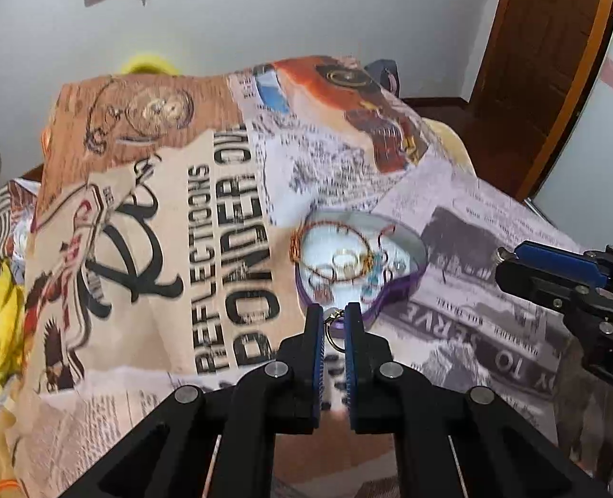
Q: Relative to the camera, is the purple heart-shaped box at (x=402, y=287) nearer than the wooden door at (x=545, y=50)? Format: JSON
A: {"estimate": true}
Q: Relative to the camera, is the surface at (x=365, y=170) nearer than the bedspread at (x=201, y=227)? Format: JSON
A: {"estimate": false}
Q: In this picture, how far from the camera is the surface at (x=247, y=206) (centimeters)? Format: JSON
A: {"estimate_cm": 27.0}
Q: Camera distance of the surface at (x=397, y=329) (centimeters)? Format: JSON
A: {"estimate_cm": 20.0}
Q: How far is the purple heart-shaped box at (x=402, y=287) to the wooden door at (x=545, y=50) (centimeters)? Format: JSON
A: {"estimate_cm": 192.9}
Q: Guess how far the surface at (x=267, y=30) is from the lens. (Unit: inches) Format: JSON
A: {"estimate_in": 41.6}
